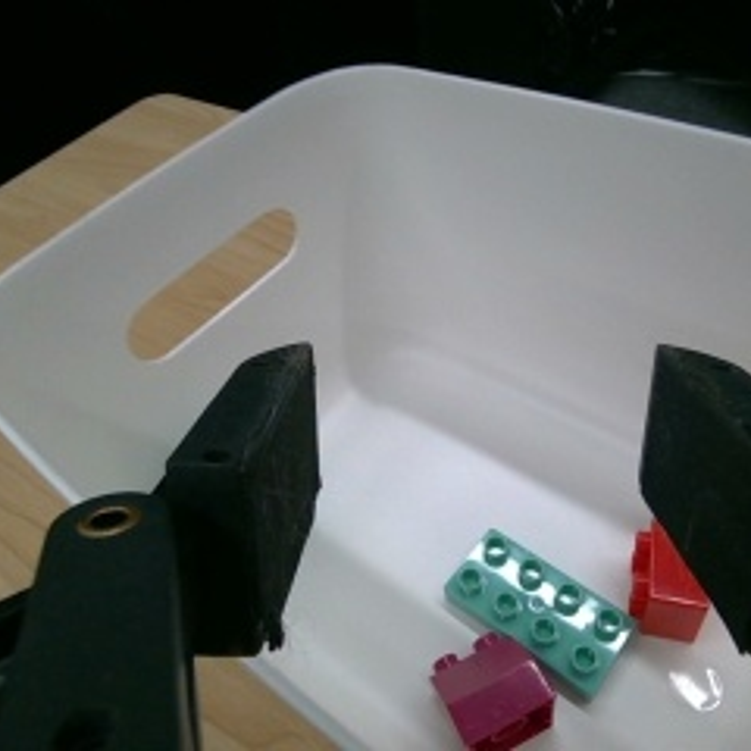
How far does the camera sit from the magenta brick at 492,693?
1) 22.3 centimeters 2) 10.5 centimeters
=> 1
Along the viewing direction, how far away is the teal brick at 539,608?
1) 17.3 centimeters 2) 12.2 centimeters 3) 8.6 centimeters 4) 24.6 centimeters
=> 4
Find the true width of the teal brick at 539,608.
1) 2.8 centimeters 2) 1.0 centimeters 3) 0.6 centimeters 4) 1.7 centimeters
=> 1
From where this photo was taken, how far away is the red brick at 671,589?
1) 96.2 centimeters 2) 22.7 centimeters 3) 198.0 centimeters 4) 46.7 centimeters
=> 2
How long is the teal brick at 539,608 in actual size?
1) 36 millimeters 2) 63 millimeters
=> 2
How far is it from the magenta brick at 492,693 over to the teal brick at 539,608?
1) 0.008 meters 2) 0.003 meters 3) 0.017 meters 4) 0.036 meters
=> 4
